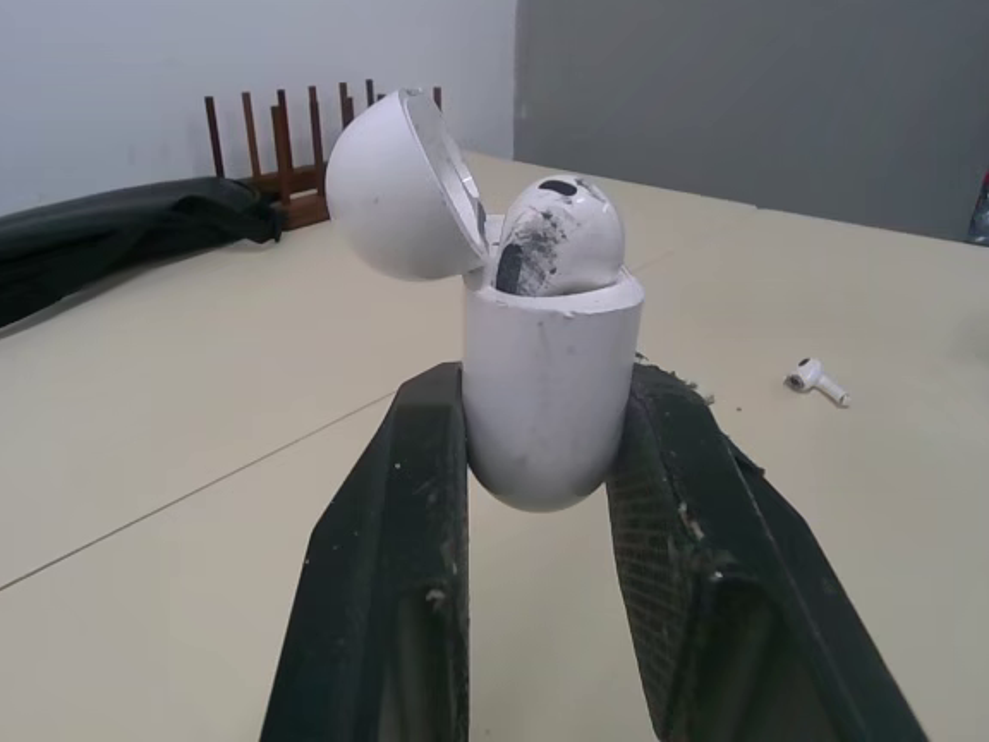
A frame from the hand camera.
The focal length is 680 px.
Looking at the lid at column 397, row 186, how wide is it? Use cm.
1.6
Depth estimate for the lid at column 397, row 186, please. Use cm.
6.9
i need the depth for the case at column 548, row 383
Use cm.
7.3
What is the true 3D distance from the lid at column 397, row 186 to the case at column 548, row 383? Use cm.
2.6
